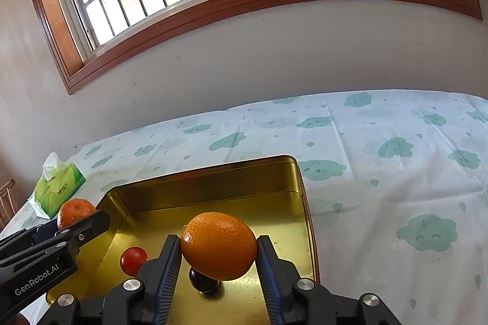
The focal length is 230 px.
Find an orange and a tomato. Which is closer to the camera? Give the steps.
Orange: pixel (218, 245), depth ≈ 10.6 cm
Tomato: pixel (133, 258), depth ≈ 20.4 cm
Comparison: 10.6 < 20.4
Closer: orange
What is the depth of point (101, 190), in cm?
40.9
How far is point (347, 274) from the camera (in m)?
0.148
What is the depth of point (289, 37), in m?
0.464
